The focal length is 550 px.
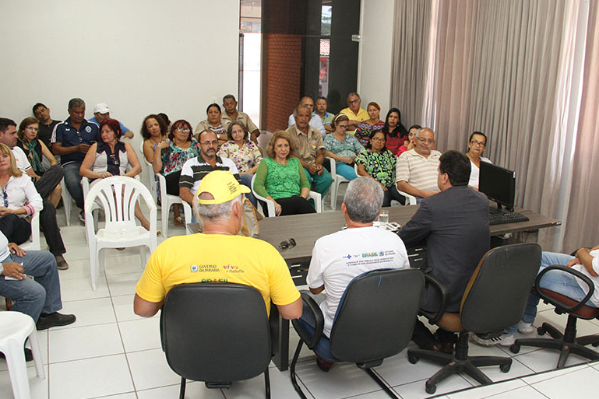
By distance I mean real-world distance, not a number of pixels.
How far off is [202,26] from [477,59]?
366 centimetres

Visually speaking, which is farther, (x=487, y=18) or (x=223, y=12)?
(x=223, y=12)

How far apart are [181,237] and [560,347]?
2537mm

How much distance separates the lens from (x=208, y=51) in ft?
25.0

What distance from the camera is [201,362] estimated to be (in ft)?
7.77

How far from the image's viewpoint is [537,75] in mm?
5349

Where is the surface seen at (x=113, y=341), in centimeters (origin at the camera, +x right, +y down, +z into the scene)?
(-118, 90, 353)

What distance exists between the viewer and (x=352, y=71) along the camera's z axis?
8744 mm

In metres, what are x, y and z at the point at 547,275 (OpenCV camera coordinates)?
(1.55, 0.48, 3.39)

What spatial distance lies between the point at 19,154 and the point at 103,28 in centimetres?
262

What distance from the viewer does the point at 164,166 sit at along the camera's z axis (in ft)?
19.4

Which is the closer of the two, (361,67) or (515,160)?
(515,160)

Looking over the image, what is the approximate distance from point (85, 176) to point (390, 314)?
3.96 meters

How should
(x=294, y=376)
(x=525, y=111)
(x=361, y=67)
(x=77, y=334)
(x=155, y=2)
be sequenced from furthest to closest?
(x=361, y=67)
(x=155, y=2)
(x=525, y=111)
(x=77, y=334)
(x=294, y=376)

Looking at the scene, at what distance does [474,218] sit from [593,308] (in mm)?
934

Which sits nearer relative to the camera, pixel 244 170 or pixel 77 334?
pixel 77 334

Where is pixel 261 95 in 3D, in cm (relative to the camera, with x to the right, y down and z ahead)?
(-57, -157, 836)

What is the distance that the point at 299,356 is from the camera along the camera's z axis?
3.40 metres

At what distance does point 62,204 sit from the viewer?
6568mm

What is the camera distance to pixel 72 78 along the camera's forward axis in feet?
22.9

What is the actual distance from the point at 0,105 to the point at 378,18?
5236 millimetres

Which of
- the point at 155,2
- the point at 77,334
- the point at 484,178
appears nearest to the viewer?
the point at 77,334

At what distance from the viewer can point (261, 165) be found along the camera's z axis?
507 cm
